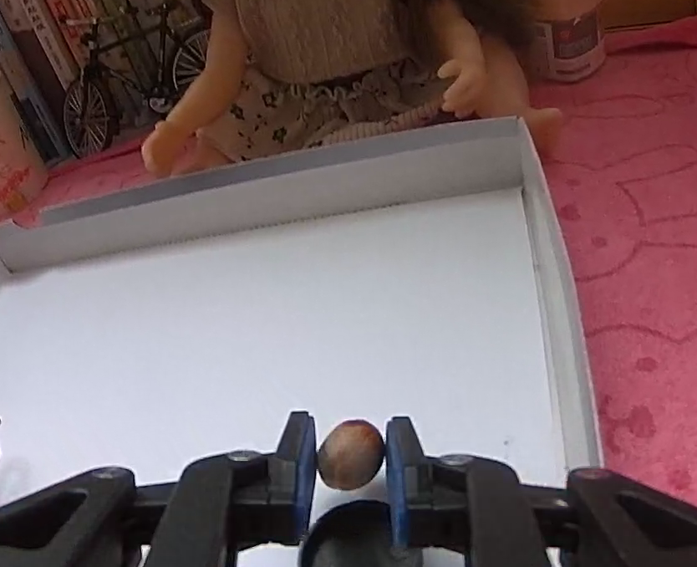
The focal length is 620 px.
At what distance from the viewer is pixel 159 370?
23.9cm

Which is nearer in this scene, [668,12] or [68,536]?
[68,536]

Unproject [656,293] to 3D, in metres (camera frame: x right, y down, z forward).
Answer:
(0.109, 0.003, 0.201)

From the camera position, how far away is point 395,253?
9.90 inches

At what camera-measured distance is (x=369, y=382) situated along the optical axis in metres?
0.21

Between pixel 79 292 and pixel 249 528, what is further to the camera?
pixel 79 292

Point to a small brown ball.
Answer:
(350, 454)

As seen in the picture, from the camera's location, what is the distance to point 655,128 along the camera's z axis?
0.27 metres

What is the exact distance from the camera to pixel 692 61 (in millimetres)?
310

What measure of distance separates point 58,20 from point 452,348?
39.3 centimetres

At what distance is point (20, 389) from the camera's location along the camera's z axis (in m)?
0.25

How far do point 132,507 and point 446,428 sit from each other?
120 millimetres

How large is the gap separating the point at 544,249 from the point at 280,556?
130 mm

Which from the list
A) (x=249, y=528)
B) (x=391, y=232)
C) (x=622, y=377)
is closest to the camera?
(x=249, y=528)

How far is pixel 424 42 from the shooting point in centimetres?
28.6

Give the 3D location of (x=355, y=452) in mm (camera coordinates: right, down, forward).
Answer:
(2, 41, 148)

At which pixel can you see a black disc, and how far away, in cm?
(361, 554), 15.6 cm

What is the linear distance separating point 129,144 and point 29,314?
169 millimetres

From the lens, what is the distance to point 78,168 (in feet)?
1.41
